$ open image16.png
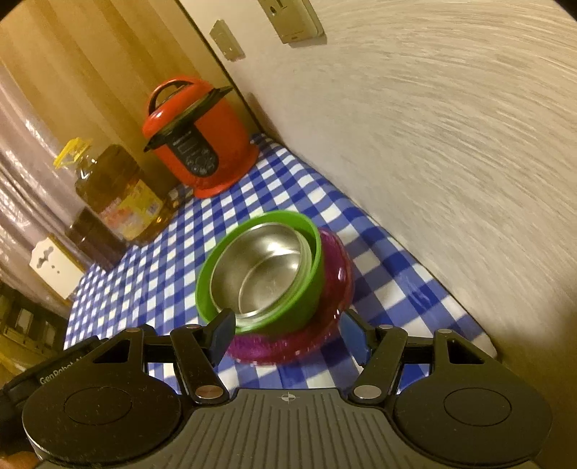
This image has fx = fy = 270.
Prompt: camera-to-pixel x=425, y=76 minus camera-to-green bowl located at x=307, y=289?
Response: -114 millimeters

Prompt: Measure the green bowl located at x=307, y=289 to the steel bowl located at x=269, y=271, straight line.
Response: 102 millimeters

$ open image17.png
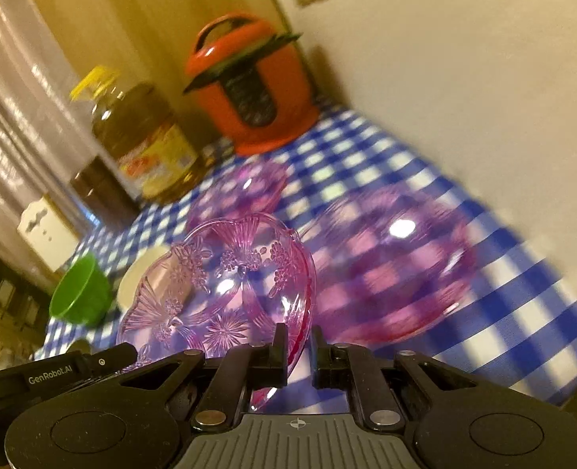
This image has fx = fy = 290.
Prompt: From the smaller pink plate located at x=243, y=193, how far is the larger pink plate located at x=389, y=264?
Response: 310 millimeters

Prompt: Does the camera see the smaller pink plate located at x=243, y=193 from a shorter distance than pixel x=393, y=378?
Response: no

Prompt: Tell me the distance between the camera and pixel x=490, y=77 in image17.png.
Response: 190 millimeters

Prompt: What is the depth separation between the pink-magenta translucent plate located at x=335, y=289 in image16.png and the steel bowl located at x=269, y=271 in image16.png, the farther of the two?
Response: 52 millimeters

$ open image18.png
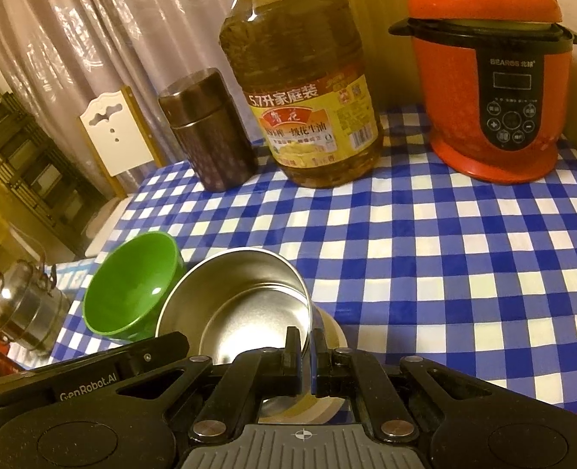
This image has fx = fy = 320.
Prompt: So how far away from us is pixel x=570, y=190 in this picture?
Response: 295 millimeters

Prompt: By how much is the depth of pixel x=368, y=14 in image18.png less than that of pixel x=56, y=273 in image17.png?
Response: 982 millimeters

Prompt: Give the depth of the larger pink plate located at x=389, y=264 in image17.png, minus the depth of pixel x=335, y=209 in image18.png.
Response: -117 millimeters

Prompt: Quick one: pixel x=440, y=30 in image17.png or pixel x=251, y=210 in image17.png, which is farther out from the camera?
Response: pixel x=251, y=210 in image17.png

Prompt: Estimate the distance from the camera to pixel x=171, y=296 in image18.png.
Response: 189 millimeters

